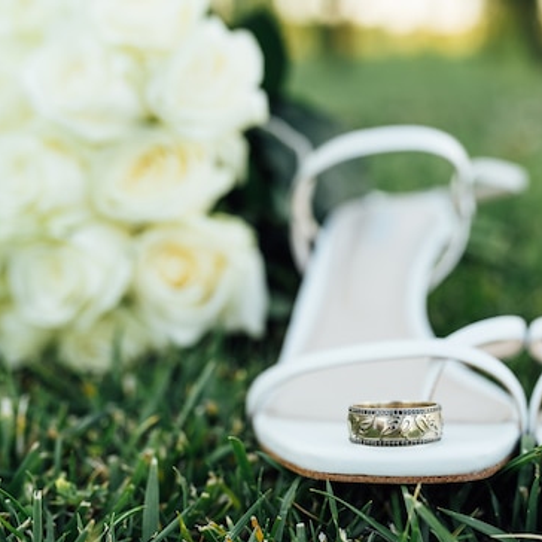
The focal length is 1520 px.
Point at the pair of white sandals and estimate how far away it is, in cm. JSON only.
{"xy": [462, 380], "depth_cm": 43.0}
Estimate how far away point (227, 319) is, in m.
0.507
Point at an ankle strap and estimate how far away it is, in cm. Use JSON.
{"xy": [378, 148], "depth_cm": 49.9}
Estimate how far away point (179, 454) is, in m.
0.419
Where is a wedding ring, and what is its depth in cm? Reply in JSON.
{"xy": [395, 423], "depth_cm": 37.9}
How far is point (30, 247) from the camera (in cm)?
48.2
